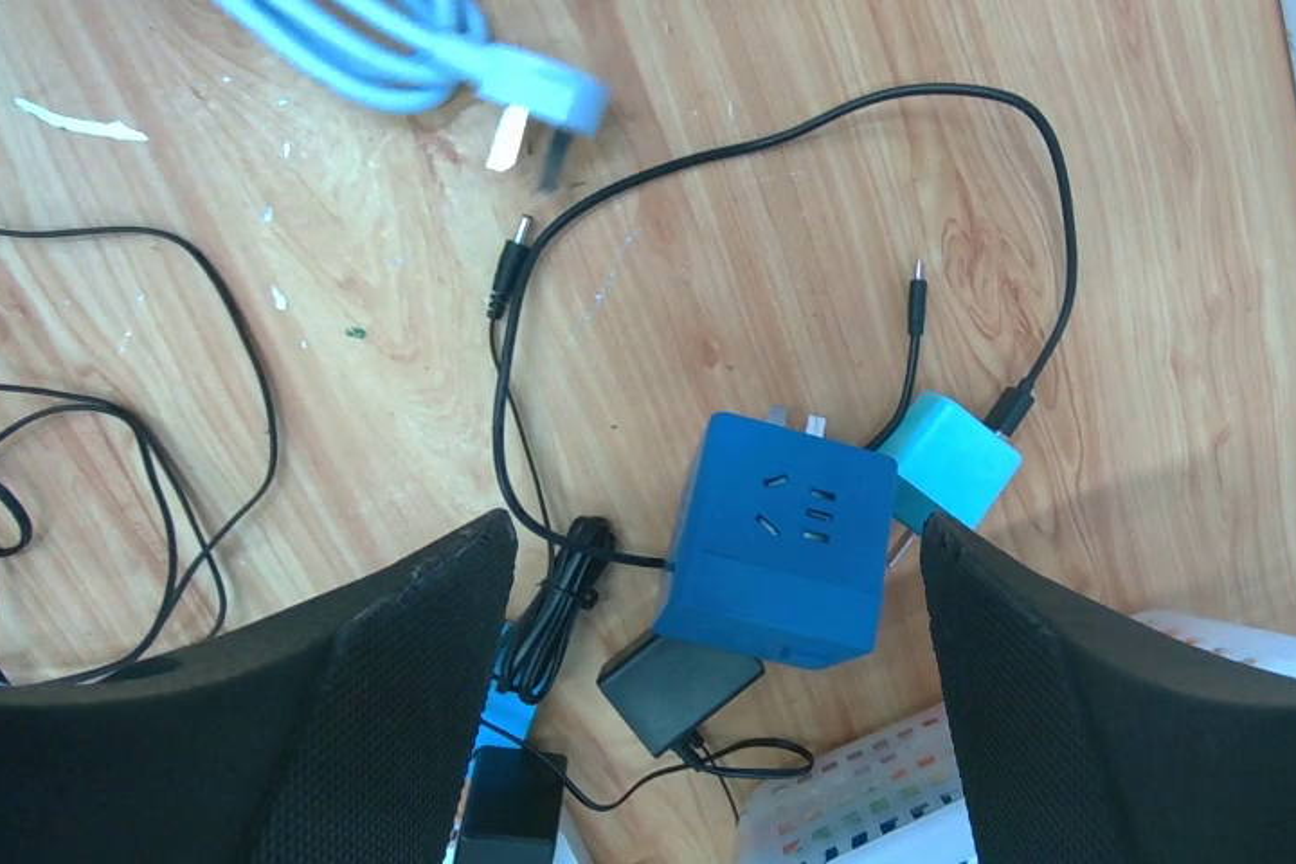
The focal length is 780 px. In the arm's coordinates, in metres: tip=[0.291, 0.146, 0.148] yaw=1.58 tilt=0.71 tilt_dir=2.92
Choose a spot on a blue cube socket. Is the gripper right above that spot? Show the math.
Blue cube socket: at (778, 549)
Where the gripper would land: (662, 419)
Gap right in the picture ~ 0.026 m
Gap up in the picture ~ -0.026 m
Picture right, in the arm's axes = (cos(yaw), sin(yaw)) = (cos(1.58), sin(1.58)) = (-0.009, 1.000)
Picture up, in the arm's axes = (-sin(yaw), cos(yaw)) = (-1.000, -0.009)
Move = gap right * picture right + gap up * picture up = 0.026 * (-0.009, 1.000) + (-0.026) * (-1.000, -0.009) = (0.026, 0.026) m
Target = tip + move = (0.291, 0.146) + (0.026, 0.026) = (0.317, 0.172) m
Length of the move = sqrt(0.026**2 + 0.026**2) = 0.037 m
Lined up (within 0.02 m)? 0.037 >= 0.02, so no
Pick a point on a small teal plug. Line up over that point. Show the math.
Small teal plug: at (958, 463)
Where the gripper would land: (662, 419)
Gap right in the picture ~ 0.099 m
Gap up in the picture ~ -0.014 m
Picture right, in the arm's axes = (cos(yaw), sin(yaw)) = (cos(1.58), sin(1.58)) = (-0.009, 1.000)
Picture up, in the arm's axes = (-sin(yaw), cos(yaw)) = (-1.000, -0.009)
Move = gap right * picture right + gap up * picture up = 0.099 * (-0.009, 1.000) + (-0.014) * (-1.000, -0.009) = (0.013, 0.099) m
Target = tip + move = (0.291, 0.146) + (0.013, 0.099) = (0.304, 0.245) m
Length of the move = sqrt(0.013**2 + 0.099**2) = 0.100 m
Lined up before moving (within 0.02 m)? 0.100 >= 0.02, so no
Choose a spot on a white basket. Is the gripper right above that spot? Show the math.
White basket: at (873, 810)
Where the gripper would land: (662, 419)
Gap right in the picture ~ 0.059 m
Gap up in the picture ~ -0.119 m
Picture right, in the arm's axes = (cos(yaw), sin(yaw)) = (cos(1.58), sin(1.58)) = (-0.009, 1.000)
Picture up, in the arm's axes = (-sin(yaw), cos(yaw)) = (-1.000, -0.009)
Move = gap right * picture right + gap up * picture up = 0.059 * (-0.009, 1.000) + (-0.119) * (-1.000, -0.009) = (0.118, 0.060) m
Target = tip + move = (0.291, 0.146) + (0.118, 0.060) = (0.409, 0.206) m
Length of the move = sqrt(0.118**2 + 0.060**2) = 0.132 m
Lined up (within 0.02 m)? 0.132 >= 0.02, so no
